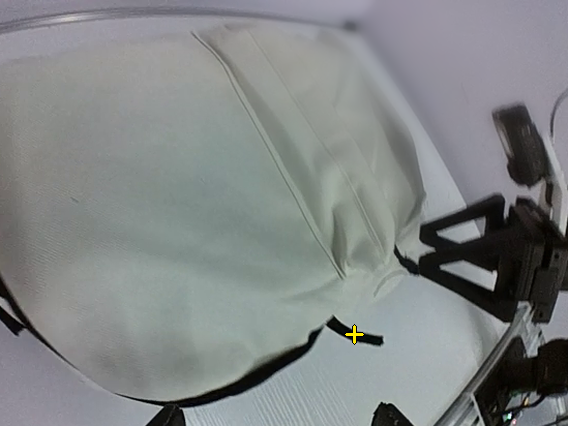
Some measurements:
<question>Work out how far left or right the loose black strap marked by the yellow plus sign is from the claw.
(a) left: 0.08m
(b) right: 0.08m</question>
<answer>(b) right: 0.08m</answer>
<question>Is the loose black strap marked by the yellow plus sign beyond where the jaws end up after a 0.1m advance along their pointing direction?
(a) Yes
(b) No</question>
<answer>(a) Yes</answer>
